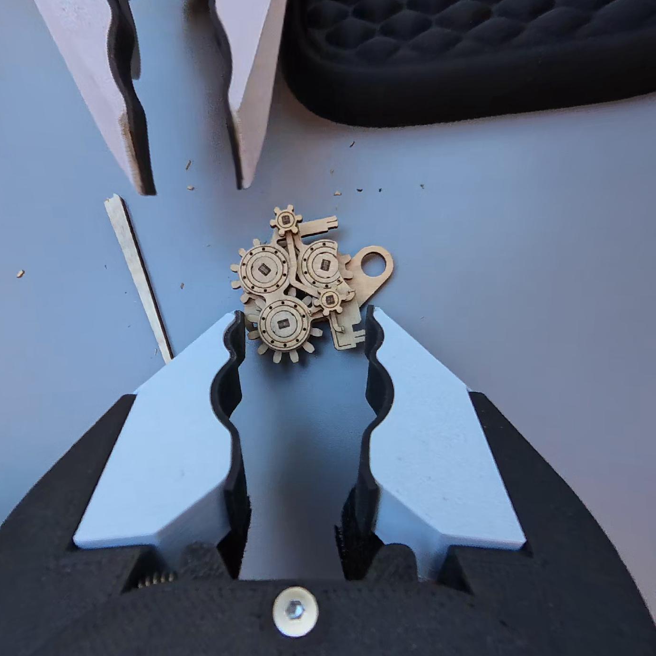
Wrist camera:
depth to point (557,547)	6 centimeters.
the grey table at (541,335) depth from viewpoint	15 centimeters.
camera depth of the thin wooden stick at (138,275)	17 centimeters.
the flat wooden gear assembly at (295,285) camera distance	14 centimeters.
